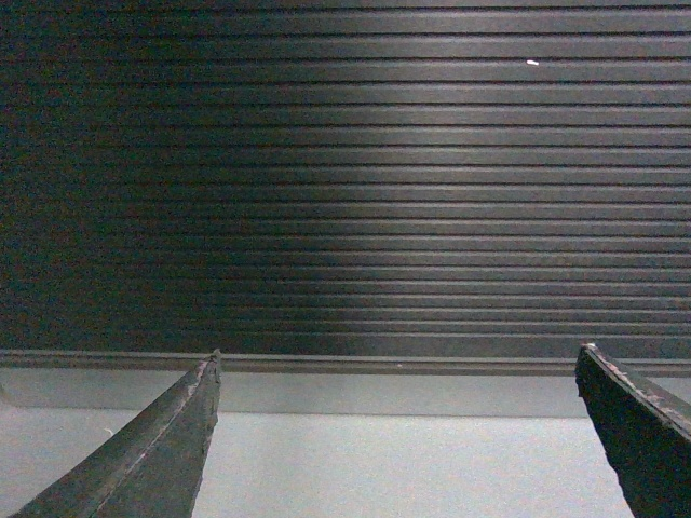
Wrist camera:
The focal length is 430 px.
What depth does the camera see the point at (x=358, y=335) at? In cm, please. Answer: 64.4
Estimate the distance from the camera to the point at (x=68, y=206). In cm, please. Answer: 56.7
What's the z-distance of the point at (x=282, y=18) from the camera? In cm, please. Answer: 45.3
I'd like the distance from the camera to the point at (x=520, y=234). In cm, please. Answer: 56.8
